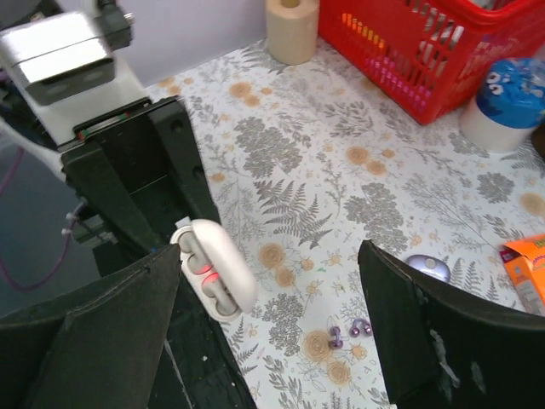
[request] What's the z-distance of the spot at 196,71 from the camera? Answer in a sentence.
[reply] Its depth is about 726 millimeters.
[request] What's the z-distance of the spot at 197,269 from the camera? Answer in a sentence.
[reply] Its depth is about 204 millimeters.
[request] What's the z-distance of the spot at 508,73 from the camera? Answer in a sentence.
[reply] Its depth is about 508 millimeters.
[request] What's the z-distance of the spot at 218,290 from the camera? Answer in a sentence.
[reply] Its depth is about 201 millimeters.
